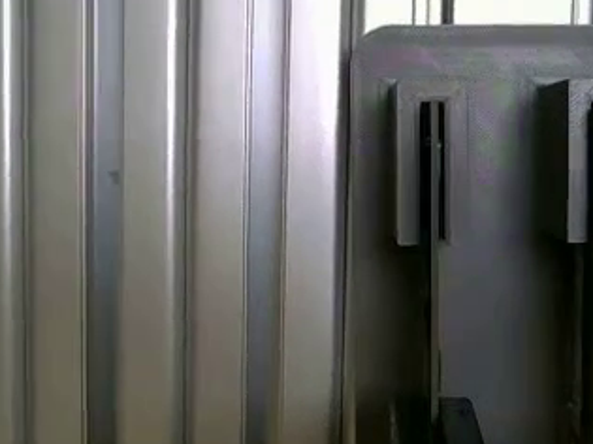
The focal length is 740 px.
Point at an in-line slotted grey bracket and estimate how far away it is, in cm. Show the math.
Pixel: (567, 100)
Edges: (588, 79), (588, 226)
Apparent size = 226 − 79 = 147 px
True size ≈ 3.1 cm
Depth = focal length × true size ÷ apparent size = 740 × 3.1 ÷ 147 = 15.6 cm
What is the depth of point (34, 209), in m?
0.18
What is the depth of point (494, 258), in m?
0.18
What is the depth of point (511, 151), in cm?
17.7
